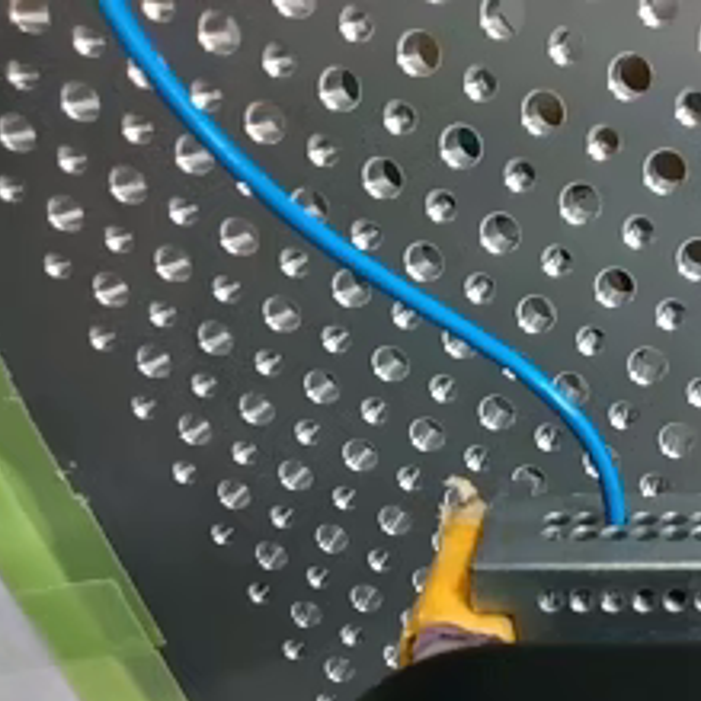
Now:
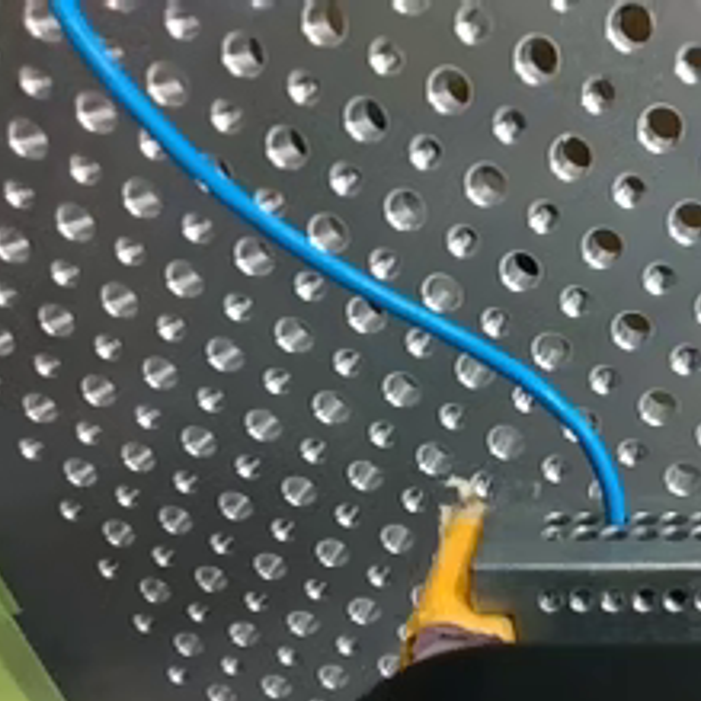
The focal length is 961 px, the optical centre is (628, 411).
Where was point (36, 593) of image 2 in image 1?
[183, 624]
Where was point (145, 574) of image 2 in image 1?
[297, 598]
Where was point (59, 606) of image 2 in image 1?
[206, 636]
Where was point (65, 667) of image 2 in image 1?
[210, 700]
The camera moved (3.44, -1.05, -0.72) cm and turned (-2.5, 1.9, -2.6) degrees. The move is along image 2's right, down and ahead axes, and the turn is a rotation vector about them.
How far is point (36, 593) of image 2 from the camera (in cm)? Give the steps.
Same point in image 1: (183, 624)
Lens distortion: small
With the camera's turn undone = (183, 624) rotated by (2.5, -1.9, 2.6) degrees = (139, 562)
Parallax in x = 139 − 36 = 103 px
Pixels from centre = 139 − 628 = -489 px
Depth = (focal length × move right − pixels from centre × move ahead) / parallax = (961 × 3.44 − (-489) × (-0.72)) / 103 = (3305.84 − 352.08) / 103 = 2953.76 / 103 = 28.7 cm
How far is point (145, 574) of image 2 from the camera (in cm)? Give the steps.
Same point in image 1: (297, 598)
Lens distortion: small
With the camera's turn undone = (297, 598) rotated by (2.5, -1.9, 2.6) degrees = (256, 541)
Parallax in x = 256 − 145 = 111 px
Pixels from centre = 256 − 628 = -372 px
Depth = (focal length × move right − pixels from centre × move ahead) / parallax = (961 × 3.44 − (-372) × (-0.72)) / 111 = (3305.84 − 267.84) / 111 = 3038 / 111 = 27.4 cm
